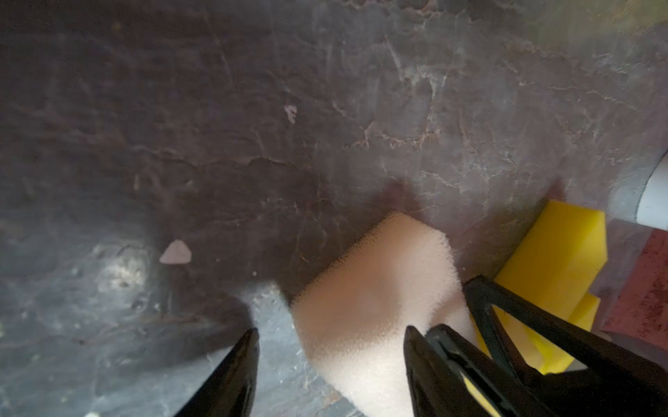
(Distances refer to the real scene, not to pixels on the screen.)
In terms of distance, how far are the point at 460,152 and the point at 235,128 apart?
11.1cm

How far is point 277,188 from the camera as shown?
8.8 cm

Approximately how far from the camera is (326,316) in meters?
0.09

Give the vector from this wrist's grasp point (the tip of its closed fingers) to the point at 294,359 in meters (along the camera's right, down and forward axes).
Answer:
(-0.018, 0.019, 0.021)

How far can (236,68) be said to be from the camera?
7.2 centimetres

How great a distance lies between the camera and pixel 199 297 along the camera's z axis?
0.09m

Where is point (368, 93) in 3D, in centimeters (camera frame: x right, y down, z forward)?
(1.5, -4.2, 9.3)

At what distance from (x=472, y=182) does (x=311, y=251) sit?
4.04 inches

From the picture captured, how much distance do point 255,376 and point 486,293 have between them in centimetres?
12.9

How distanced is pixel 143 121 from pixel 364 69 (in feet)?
0.24

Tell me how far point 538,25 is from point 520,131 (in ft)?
0.17

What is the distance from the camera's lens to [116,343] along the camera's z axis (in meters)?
0.08

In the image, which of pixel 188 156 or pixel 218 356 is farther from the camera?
pixel 218 356

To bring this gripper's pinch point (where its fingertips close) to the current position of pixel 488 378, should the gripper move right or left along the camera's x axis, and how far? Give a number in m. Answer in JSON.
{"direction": "right", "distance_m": 0.061}

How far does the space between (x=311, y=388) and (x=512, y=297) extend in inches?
4.66

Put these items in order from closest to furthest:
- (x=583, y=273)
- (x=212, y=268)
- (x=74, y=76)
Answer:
(x=74, y=76)
(x=212, y=268)
(x=583, y=273)

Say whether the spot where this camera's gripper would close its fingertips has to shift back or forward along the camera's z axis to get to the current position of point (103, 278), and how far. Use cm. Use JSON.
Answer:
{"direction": "back", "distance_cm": 2.2}

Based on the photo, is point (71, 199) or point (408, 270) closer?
point (71, 199)

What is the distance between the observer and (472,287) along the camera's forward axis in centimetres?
14.1

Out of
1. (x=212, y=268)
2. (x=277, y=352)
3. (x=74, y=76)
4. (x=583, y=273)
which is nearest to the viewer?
(x=74, y=76)

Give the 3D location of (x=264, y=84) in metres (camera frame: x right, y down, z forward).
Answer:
(-0.022, -0.037, 0.077)

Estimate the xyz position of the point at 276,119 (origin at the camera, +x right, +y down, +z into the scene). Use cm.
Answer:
(-1.9, -2.8, 8.1)

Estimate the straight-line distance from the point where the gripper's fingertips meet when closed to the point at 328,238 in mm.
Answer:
39

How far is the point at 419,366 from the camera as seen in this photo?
84mm

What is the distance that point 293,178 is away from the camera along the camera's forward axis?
0.09 meters

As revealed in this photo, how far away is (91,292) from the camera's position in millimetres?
72

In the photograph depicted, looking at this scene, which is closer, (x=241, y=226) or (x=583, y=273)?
(x=241, y=226)
